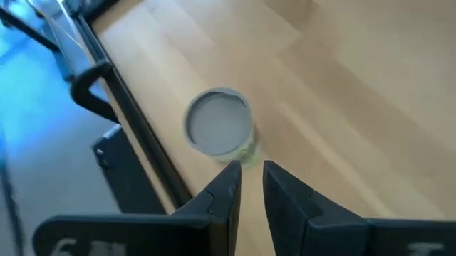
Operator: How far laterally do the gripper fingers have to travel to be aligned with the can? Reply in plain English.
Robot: My estimate is 2.1 centimeters to the left.
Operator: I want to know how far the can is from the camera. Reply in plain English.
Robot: That's 21.1 centimeters.
